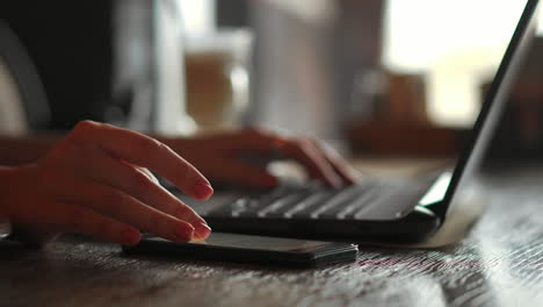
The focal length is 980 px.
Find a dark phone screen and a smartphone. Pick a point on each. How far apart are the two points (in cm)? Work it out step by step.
Dark phone screen: pixel (258, 242), depth ≈ 56.2 cm
Smartphone: pixel (251, 249), depth ≈ 54.1 cm
Gap in the image plane ≈ 0.4 cm
Depth gap = 56.2 − 54.1 = 2.1 cm
Straight-line distance = √(gap in the image plane² + depth gap²) = √(0.4² + 2.1²) = 2.1 cm
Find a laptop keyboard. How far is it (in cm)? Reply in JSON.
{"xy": [327, 200], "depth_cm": 70.4}
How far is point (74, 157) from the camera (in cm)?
58.4
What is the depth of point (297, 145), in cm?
87.2
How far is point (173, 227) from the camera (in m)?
0.548
